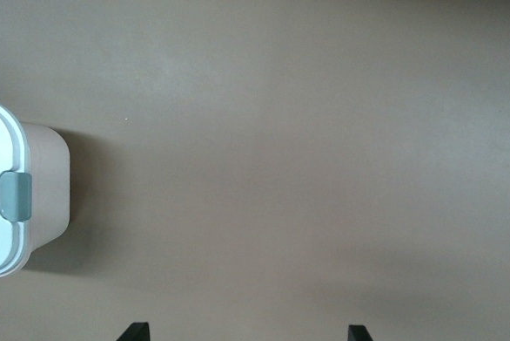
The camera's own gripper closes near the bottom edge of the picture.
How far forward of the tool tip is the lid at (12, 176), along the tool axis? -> about 280mm
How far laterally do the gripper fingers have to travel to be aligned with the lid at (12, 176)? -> 325mm to the left
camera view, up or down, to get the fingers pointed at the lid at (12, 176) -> up
